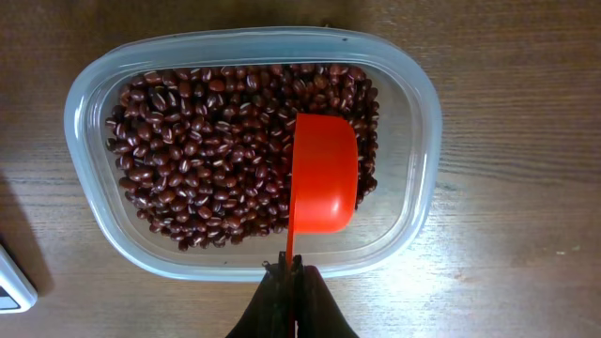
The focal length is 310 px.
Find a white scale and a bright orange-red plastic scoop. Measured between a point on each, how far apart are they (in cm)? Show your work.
White scale: pixel (17, 291), depth ≈ 24.7 cm
Bright orange-red plastic scoop: pixel (324, 158), depth ≈ 12.6 cm
Difference in the image plane ≈ 26.2 cm
Depth difference = 24.7 − 12.6 = 12.1 cm
Straight-line distance = √(difference in the image plane² + depth difference²) = √(26.2² + 12.1²) = 28.9 cm
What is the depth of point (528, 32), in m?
0.18
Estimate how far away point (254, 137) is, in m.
0.15
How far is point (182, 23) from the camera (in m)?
0.18
